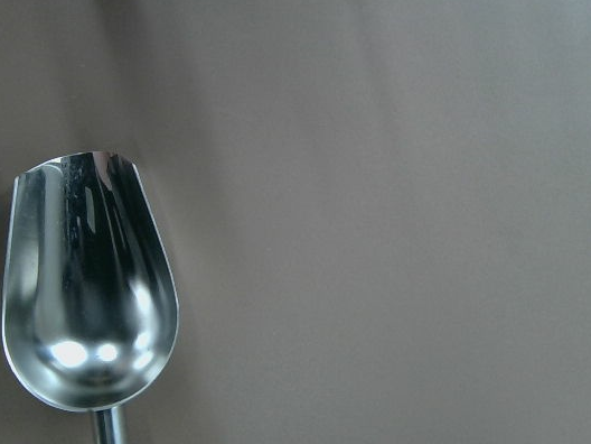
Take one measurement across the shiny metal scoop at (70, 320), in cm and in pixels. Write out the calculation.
Actual span ≈ 9.7 cm
Endpoints: (2, 320), (177, 320)
Apparent span = 177 − 2 = 175 px
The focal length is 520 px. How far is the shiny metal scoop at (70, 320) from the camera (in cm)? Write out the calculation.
Depth = focal length × actual span / apparent span = 520 × 9.7 / 175 = 28.8 cm
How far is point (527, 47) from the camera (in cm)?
33.9
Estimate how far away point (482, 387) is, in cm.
35.1
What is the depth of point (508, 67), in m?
0.339
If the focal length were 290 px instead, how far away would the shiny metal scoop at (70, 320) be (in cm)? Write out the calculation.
Depth = focal length × actual span / apparent span = 290 × 9.7 / 175 = 16.1 cm
